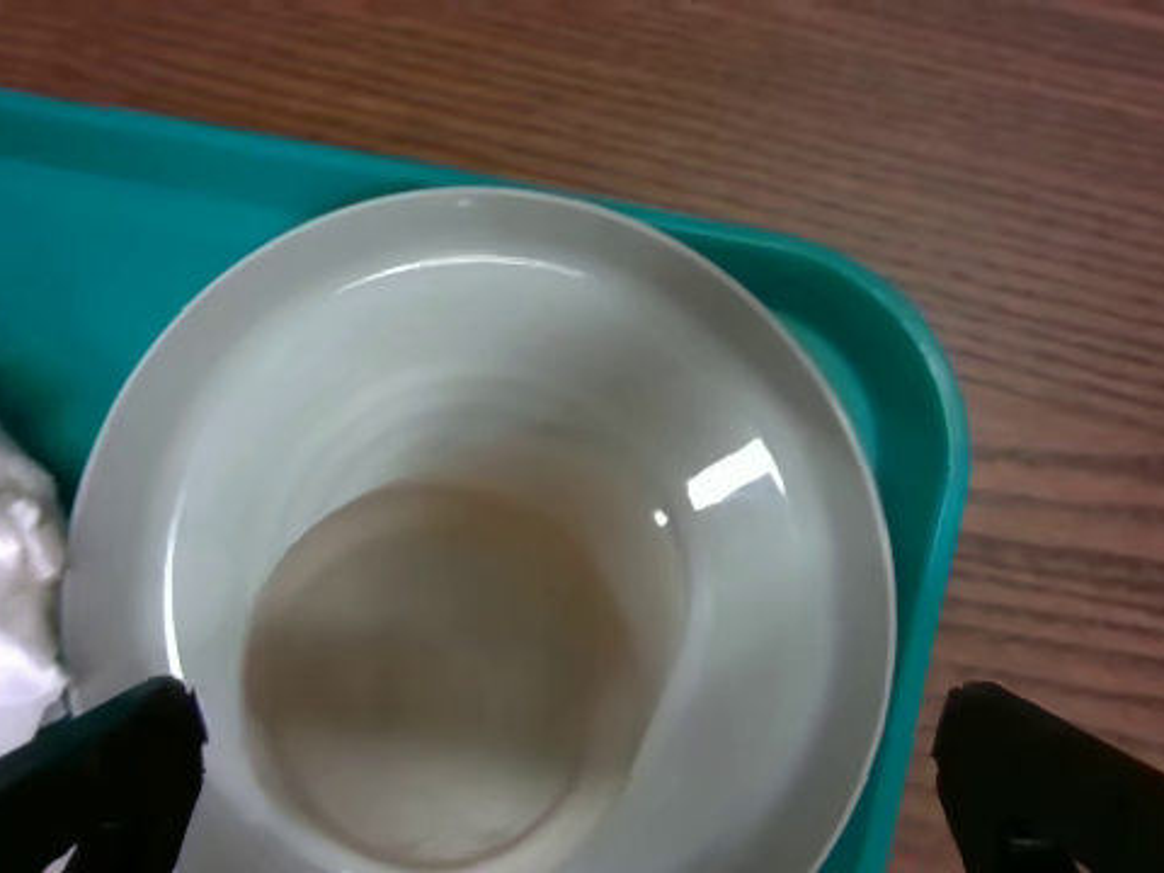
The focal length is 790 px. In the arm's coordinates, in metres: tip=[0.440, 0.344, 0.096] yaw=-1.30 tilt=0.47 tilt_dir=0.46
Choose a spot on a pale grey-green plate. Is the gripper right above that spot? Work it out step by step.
Pale grey-green plate: pixel (772, 486)
Going straight down, the gripper lands at: (604, 593)
Error right in the image ≈ 0.037 m
Error up in the image ≈ 0.026 m
Image right, in the arm's axes = (cos(yaw), sin(yaw)) = (cos(-1.30), sin(-1.30)) = (0.267, -0.964)
Image up, in the arm's axes = (-sin(yaw), cos(yaw)) = (0.964, 0.267)
Move = error right · image right + error up · image up = 0.037 · (0.267, -0.964) + 0.026 · (0.964, 0.267) = (0.035, -0.029) m
New position = tip + move = (0.440, 0.344) + (0.035, -0.029) = (0.475, 0.315) m
Distance to move = √(0.035² + (-0.029)²) = 0.045 m
Lined up (within 0.02 m)? 0.045 ≥ 0.02, so no
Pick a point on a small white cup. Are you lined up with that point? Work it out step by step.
Small white cup: pixel (454, 668)
Going straight down, the gripper lands at: (604, 593)
Error right in the image ≈ -0.036 m
Error up in the image ≈ -0.019 m
Image right, in the arm's axes = (cos(yaw), sin(yaw)) = (cos(-1.30), sin(-1.30)) = (0.267, -0.964)
Image up, in the arm's axes = (-sin(yaw), cos(yaw)) = (0.964, 0.267)
Move = error right · image right + error up · image up = -0.036 · (0.267, -0.964) + (-0.019) · (0.964, 0.267) = (-0.028, 0.030) m
New position = tip + move = (0.440, 0.344) + (-0.028, 0.030) = (0.412, 0.374) m
Distance to move = √((-0.028)² + 0.030²) = 0.041 m
Lined up (within 0.02 m)? 0.041 ≥ 0.02, so no
